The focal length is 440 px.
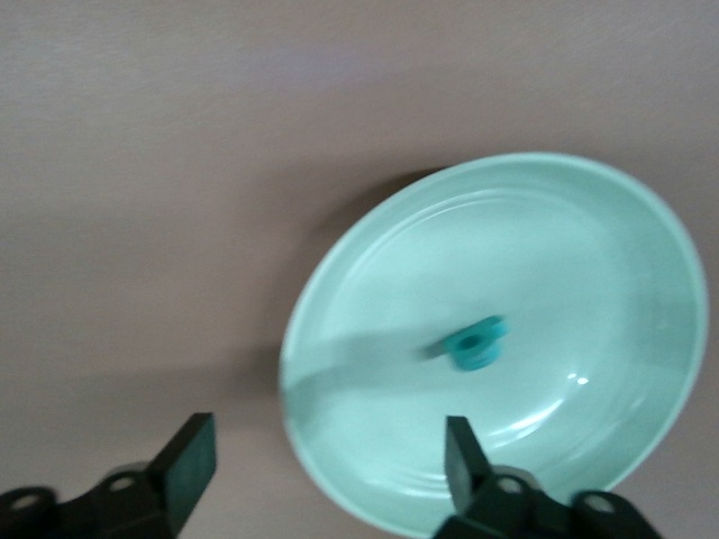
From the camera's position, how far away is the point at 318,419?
209 mm

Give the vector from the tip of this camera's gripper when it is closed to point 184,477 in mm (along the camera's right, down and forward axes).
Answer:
(-40, 0, -39)

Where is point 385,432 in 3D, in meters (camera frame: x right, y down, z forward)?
(0.012, 0.084, 0.225)

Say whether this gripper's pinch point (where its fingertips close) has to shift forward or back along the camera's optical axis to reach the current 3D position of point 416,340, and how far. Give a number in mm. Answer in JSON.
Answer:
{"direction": "forward", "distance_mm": 48}

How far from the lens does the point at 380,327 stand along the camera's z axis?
0.21 m

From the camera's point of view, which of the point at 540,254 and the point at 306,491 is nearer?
the point at 540,254

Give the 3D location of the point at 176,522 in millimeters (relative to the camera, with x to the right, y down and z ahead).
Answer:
(-51, 69, 118)

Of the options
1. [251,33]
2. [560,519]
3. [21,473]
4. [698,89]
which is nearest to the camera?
[560,519]

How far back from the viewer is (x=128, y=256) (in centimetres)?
19.2

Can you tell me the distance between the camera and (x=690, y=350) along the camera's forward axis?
0.21 meters

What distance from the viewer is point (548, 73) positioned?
0.19 meters

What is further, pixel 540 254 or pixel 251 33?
pixel 540 254

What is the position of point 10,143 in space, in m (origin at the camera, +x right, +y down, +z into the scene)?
(-0.142, -0.052, 0.174)

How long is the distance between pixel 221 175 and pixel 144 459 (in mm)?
155

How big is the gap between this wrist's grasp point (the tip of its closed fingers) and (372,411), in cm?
5.9

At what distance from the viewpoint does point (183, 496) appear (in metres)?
0.12

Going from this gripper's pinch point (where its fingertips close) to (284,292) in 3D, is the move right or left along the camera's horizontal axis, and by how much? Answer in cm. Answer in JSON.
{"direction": "left", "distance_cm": 2.6}

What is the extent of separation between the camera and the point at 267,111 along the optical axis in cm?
18.0

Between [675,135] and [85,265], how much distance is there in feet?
0.90

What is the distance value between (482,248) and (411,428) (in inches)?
3.97

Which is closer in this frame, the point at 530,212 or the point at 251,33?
the point at 251,33

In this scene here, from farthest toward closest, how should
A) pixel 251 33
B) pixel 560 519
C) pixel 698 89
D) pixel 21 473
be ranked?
pixel 21 473 → pixel 698 89 → pixel 251 33 → pixel 560 519

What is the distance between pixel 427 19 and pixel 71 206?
16.8 centimetres

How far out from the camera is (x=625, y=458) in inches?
8.98

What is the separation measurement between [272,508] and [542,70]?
0.856 feet

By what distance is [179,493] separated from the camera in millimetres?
121

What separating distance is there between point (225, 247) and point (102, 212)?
5.3 centimetres
